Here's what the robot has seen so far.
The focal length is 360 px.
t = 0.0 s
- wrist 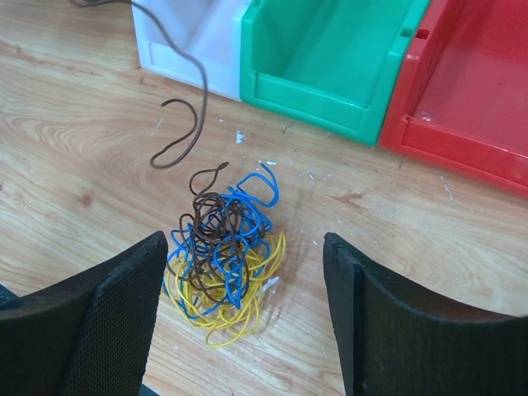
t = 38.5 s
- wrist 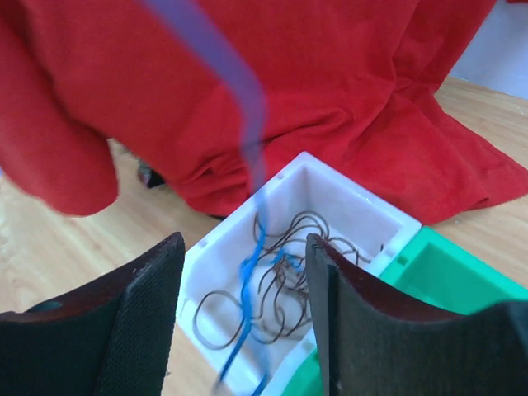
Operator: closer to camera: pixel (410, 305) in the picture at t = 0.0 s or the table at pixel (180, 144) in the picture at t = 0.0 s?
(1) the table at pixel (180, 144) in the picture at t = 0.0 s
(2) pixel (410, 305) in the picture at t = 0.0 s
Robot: 2
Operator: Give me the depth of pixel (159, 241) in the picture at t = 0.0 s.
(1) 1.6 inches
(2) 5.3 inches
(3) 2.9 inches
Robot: 2
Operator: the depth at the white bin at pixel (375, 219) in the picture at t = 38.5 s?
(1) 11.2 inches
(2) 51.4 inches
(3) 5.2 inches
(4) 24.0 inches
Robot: 1
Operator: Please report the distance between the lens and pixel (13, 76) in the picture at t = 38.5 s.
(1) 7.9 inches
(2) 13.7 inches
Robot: 1
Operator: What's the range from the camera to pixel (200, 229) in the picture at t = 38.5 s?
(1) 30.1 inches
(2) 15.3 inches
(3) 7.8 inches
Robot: 2
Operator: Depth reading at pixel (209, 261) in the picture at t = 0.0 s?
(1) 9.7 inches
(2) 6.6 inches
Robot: 1
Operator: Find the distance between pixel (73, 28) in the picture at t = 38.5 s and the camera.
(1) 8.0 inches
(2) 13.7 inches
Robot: 1
